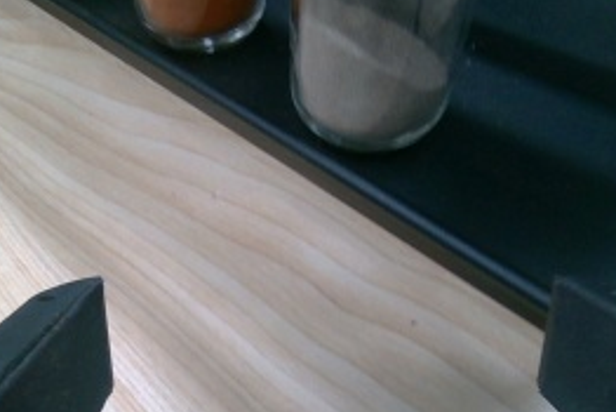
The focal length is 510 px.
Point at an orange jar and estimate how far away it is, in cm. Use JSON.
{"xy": [201, 15], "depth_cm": 21.4}
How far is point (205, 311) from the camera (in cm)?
17.7
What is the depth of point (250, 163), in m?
0.21
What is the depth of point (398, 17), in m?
0.14
